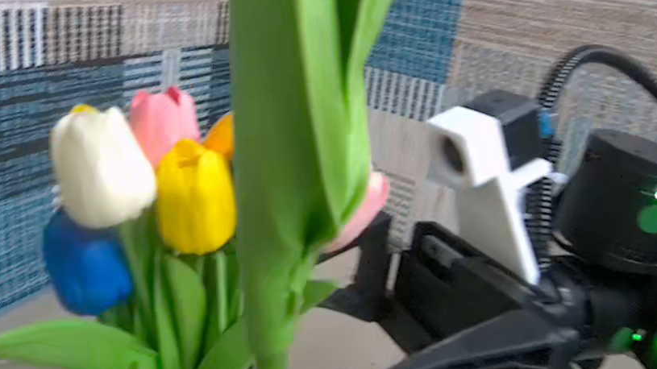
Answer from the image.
If someone at the camera is told to take the leftmost of the two, which do they pick, the yellow tulip seen at x=193, y=168 or the broad leaf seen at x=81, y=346? The broad leaf
From this camera angle, which side of the broad leaf should you search to find the yellow tulip seen at x=193, y=168: left or right? Right
